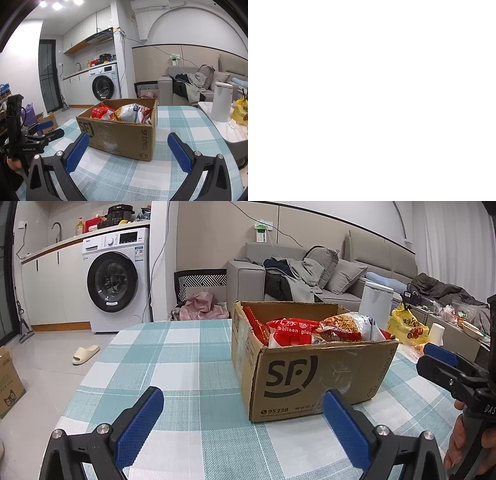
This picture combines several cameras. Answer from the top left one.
Is the teal checked cloth at column 178, row 117 further away from the camera than the open cardboard SF box at column 124, row 136? Reply YES or NO.
Answer: YES
Camera-to-red bag at column 99, row 112 range? [centimetres]
Answer: around 26.4cm
Estimate the distance that separates the noodle-snack bag at column 131, row 113 and the red bag at column 99, row 112. [centimetres]
Answer: around 10.4cm
Work out how far the noodle-snack bag at column 131, row 113 is from the camera's viewpoint. [centimetres]
Answer: around 21.5cm
